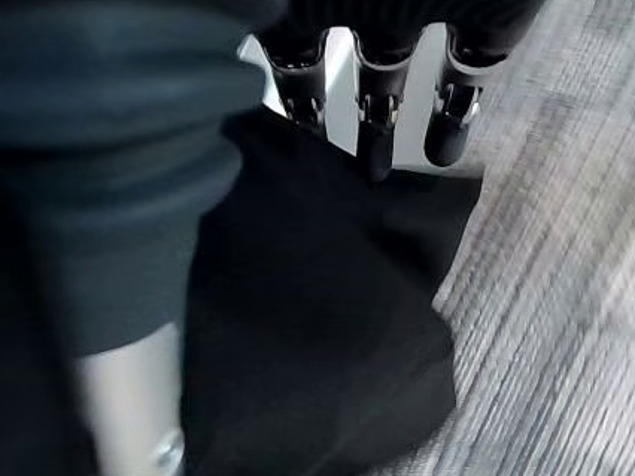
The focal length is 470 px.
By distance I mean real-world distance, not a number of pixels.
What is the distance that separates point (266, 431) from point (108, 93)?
0.100 metres

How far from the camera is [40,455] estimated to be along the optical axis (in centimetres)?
7.9

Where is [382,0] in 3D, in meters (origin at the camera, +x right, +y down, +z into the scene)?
(0.010, -0.036, 0.076)

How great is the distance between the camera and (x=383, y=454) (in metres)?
0.183

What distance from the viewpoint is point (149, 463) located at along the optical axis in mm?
77

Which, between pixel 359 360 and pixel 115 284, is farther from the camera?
pixel 359 360

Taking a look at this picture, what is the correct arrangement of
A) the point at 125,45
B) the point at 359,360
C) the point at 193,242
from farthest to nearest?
the point at 359,360 > the point at 193,242 > the point at 125,45

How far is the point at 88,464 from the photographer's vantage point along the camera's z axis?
7.5 cm

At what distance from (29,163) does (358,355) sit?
0.365 feet

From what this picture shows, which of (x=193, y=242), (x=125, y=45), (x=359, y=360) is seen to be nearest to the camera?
(x=125, y=45)

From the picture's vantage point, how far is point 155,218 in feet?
0.210

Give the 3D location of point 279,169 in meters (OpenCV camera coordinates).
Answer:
(-0.014, -0.024, 0.172)

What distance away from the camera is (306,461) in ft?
0.439

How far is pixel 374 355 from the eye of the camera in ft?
0.489

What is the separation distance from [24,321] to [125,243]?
3.0 cm

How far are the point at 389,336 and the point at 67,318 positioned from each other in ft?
0.347

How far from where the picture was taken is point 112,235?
2.55 inches

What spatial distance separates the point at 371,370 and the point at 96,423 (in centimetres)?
9.2

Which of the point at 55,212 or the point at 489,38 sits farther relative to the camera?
the point at 489,38

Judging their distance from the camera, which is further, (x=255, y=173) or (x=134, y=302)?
(x=255, y=173)

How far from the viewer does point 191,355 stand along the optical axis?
124 millimetres

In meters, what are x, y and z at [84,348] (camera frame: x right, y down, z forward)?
(-0.035, 0.017, 0.072)
